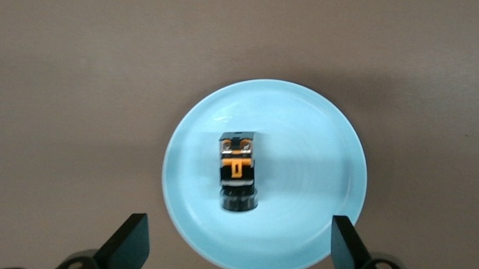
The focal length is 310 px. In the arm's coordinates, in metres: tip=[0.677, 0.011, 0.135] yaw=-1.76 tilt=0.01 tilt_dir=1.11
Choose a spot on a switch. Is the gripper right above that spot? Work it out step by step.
Switch: pixel (238, 171)
Spot straight below the gripper: (248, 178)
Offset right in the image ≈ -0.007 m
Offset up in the image ≈ 0.006 m
Image right, in the arm's axes = (cos(yaw), sin(yaw)) = (cos(-1.76), sin(-1.76)) = (-0.188, -0.982)
Image up, in the arm's axes = (-sin(yaw), cos(yaw)) = (0.982, -0.188)
Move = offset right · image right + offset up · image up = -0.007 · (-0.188, -0.982) + 0.006 · (0.982, -0.188) = (0.007, 0.006) m
New position = tip + move = (0.677, 0.011) + (0.007, 0.006) = (0.684, 0.017) m
Length of the move = √(0.007² + 0.006²) = 0.009 m
Lined up (within 0.02 m)? 0.009 < 0.02, so yes
